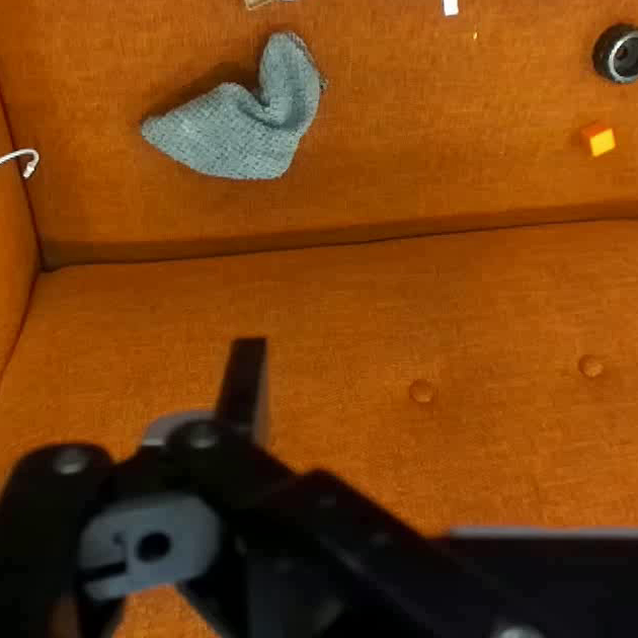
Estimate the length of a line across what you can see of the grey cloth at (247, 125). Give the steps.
Real size ≈ 16.1 cm
Edge pixels: (187, 165), (320, 77)
Apparent size = √((320 − 187)² + (165 − 77)²) = 159 px
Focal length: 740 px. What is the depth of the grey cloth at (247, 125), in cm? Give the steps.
Distance from the camera = focal length × real size ÷ apparent size = 740 × 16.1 ÷ 159 = 74.9 cm
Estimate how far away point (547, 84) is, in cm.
82.5
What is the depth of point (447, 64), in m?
0.793
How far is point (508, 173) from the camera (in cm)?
87.0
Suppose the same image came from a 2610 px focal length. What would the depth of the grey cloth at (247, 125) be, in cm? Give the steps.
Distance from the camera = focal length × real size ÷ apparent size = 2610 × 16.1 ÷ 159 = 264.3 cm
